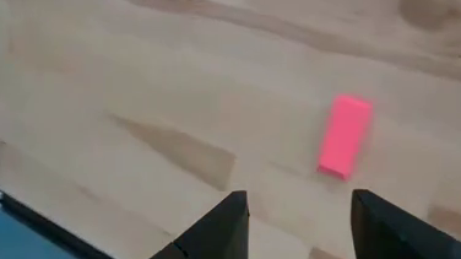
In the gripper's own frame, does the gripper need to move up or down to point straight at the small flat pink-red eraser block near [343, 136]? down
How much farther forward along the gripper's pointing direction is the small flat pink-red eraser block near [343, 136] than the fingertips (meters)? 0.126 meters
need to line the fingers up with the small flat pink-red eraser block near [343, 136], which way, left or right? right
